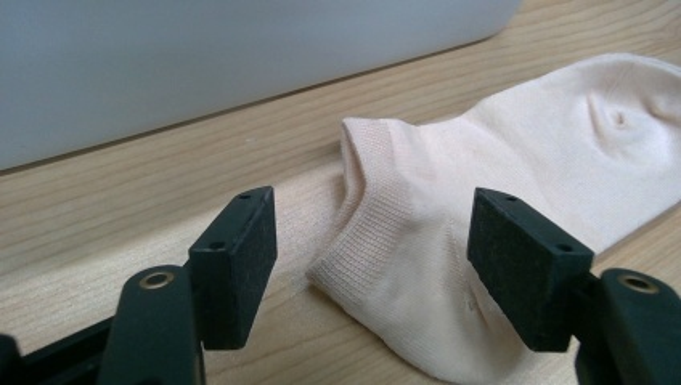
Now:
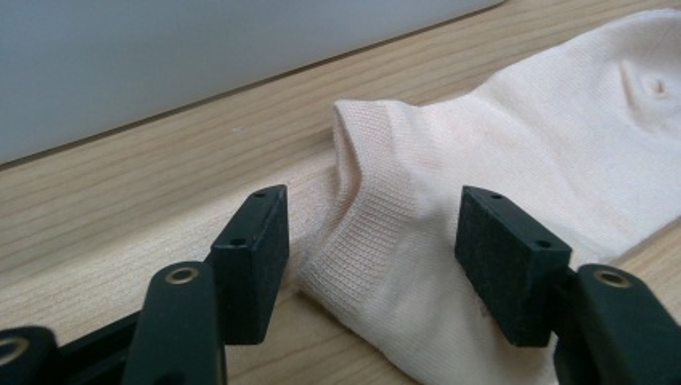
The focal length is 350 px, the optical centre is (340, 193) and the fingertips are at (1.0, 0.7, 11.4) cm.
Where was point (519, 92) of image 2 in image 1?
[503, 117]
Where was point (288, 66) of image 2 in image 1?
[297, 84]
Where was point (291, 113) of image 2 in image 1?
[301, 126]
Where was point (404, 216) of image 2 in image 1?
[402, 219]
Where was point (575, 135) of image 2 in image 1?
[551, 156]
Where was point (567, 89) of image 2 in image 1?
[544, 116]
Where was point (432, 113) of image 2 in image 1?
[428, 131]
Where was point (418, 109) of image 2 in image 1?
[415, 128]
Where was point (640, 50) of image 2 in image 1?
[604, 86]
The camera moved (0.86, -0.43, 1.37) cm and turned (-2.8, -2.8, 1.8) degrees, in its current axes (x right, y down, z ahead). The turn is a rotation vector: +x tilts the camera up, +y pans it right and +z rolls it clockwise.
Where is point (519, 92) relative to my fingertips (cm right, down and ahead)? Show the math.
Same point in image 1: (503, 117)
Lens distortion: small
Without the rotation = (503, 117) rotated by (2.8, 2.8, -1.8) degrees = (524, 91)
Disparity in x = 524 - 519 = 5 px, too small to triangulate
Estimated depth ≈ 13.4 cm
Right of the camera = (x - centre x) · depth / focal length = (519 - 340) · 13.4 / 350 = 6.9 cm
Down from the camera = (y - centre y) · depth / focal length = (92 - 193) · 13.4 / 350 = -3.9 cm
From the fingertips = (right, down, depth) - fingertips = (6.9, -3.9, 13.4) - (1.0, 0.7, 11.4) = (5.9, -4.6, 2.0) cm
Would closing now pinch that exact spot? no
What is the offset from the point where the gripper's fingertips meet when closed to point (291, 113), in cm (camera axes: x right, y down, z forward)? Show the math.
Same point in image 1: (301, 126)
Lens distortion: small
Without the rotation = (301, 126) rotated by (2.8, 2.8, -1.8) degrees = (316, 109)
Disparity in x = 316 - 291 = 25 px
Pixels from centre = 316 - 340 = -24 px
Depth = (focal length · move right - pixels from centre · move ahead) / disparity = (350 · 0.86 - (-24) · 1.37) / 25 = (301 - (-32.88)) / 25 = 333.88 / 25 = 13.4 cm
Right of the camera = (x - centre x) · depth / focal length = (291 - 340) · 13.4 / 350 = -1.9 cm
Down from the camera = (y - centre y) · depth / focal length = (113 - 193) · 13.4 / 350 = -3.1 cm
From the fingertips = (right, down, depth) - fingertips = (-1.9, -3.1, 13.4) - (1.0, 0.7, 11.4) = (-2.9, -3.8, 2.0) cm
Would closing now pinch that exact spot? no
